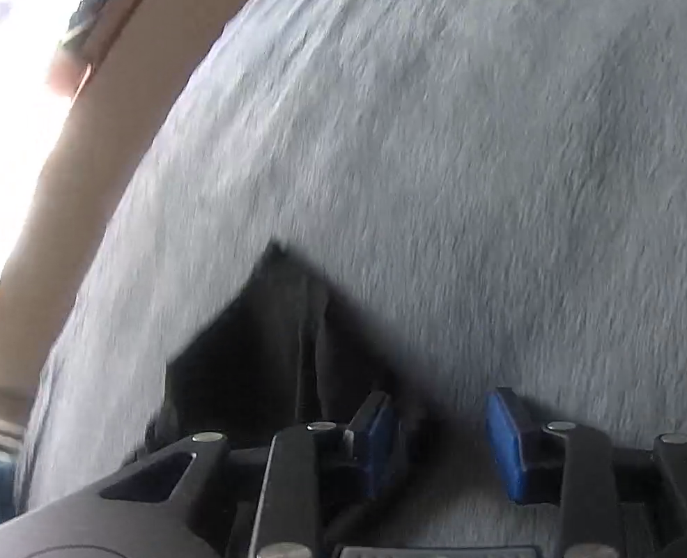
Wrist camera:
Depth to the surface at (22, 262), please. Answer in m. roughly 1.315 m
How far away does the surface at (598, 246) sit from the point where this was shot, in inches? roughly 5.1 in
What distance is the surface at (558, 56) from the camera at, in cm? roughly 17.3 cm
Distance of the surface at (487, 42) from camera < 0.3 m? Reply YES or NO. YES
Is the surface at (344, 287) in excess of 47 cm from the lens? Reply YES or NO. NO
